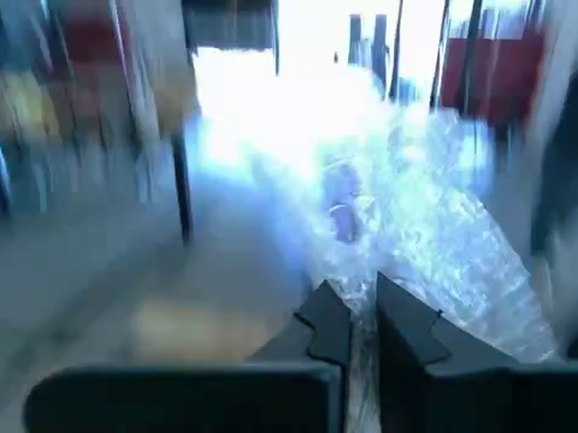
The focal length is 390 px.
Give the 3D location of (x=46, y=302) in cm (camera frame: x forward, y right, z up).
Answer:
(148.4, -87.8, -31.4)

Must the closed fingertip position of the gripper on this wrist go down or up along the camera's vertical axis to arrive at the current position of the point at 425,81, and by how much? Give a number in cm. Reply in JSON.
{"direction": "up", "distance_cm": 96.2}

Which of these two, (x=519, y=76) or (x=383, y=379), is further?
(x=519, y=76)

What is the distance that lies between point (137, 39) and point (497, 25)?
2.26 meters

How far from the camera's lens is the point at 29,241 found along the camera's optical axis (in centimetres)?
183.1

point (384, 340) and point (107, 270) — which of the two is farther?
point (107, 270)

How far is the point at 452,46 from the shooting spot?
253.3cm

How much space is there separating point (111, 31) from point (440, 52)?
80.17 inches

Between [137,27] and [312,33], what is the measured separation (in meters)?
1.12

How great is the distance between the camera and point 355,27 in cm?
267.4

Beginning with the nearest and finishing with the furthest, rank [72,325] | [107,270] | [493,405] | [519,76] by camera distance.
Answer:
[493,405] < [72,325] < [107,270] < [519,76]

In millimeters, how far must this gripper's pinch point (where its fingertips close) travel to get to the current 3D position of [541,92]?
2814

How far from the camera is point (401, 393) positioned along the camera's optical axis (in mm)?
66

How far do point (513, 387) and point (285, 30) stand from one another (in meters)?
2.98

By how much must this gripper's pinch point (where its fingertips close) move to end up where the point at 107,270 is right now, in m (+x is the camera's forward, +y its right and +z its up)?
(1.546, -0.756, -0.200)

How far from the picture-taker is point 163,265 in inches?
66.38

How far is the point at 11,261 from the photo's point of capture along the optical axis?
1.69 m

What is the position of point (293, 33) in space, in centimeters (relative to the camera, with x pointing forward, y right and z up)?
(271.0, 3.5, 127.2)

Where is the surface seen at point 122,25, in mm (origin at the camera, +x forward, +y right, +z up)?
(2331, -955, 1101)

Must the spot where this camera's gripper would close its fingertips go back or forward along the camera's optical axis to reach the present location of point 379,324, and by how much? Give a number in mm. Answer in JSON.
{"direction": "back", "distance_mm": 30}

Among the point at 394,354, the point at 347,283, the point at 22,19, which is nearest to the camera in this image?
the point at 394,354

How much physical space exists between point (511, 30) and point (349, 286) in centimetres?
303.6

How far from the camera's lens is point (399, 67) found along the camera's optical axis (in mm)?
2657

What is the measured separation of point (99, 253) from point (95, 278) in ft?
0.61

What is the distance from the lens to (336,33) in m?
2.69

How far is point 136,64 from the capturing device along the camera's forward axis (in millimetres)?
2247

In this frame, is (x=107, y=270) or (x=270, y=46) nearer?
(x=107, y=270)
